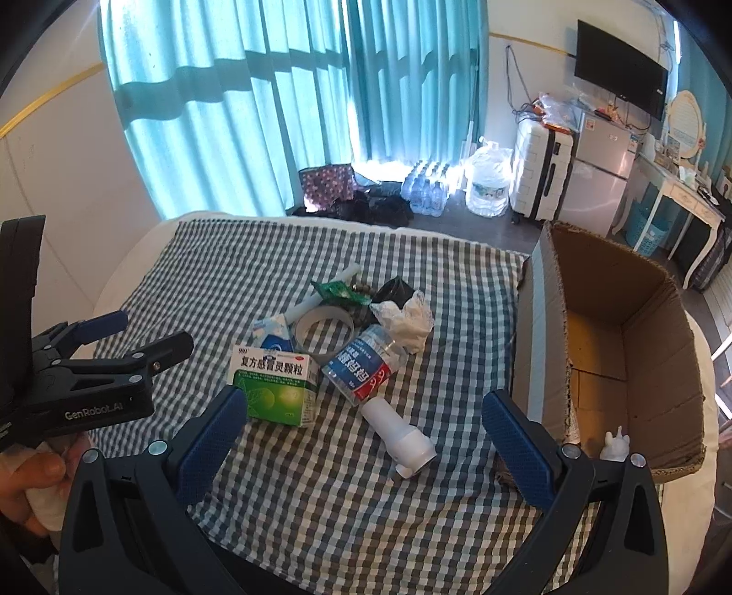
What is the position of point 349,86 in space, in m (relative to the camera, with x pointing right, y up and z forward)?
(-0.106, 1.525, 1.520)

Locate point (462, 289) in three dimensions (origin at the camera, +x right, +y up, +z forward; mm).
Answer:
(149, 28, 415)

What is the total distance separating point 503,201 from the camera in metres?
1.480

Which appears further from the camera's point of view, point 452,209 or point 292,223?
point 452,209

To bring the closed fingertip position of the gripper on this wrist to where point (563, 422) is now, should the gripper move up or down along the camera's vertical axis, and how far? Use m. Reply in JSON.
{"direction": "down", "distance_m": 0.045}

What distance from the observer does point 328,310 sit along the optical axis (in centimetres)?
40.0

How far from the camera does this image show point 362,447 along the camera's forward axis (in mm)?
298

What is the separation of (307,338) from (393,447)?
20.0 centimetres

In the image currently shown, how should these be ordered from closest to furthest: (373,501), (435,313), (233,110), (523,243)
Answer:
1. (373,501)
2. (435,313)
3. (233,110)
4. (523,243)

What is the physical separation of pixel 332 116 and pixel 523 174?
1232mm

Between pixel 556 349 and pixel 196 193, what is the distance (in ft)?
3.626

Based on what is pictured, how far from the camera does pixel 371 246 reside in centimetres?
47.5

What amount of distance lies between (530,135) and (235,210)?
1483mm

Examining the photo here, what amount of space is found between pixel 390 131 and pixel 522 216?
1.117 m

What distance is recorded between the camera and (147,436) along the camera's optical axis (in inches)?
11.80

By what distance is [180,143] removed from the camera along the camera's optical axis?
2.242 ft

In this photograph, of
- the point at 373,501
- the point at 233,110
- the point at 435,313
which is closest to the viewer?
the point at 373,501

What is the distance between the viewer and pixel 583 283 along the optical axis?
0.306 m

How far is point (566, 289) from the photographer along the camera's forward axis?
1.081ft

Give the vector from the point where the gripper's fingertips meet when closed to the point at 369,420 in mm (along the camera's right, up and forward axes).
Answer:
(4, -91, 171)

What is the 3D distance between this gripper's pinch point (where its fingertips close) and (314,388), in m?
0.203

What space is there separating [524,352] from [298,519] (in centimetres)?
31.3

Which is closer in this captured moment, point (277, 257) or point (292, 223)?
point (277, 257)

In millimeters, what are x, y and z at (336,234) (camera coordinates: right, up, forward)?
(-53, 133, 502)

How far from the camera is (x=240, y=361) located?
0.920 ft

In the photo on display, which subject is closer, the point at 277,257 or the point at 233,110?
the point at 277,257

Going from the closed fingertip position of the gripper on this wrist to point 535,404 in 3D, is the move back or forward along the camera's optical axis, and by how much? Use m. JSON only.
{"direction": "forward", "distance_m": 0.077}
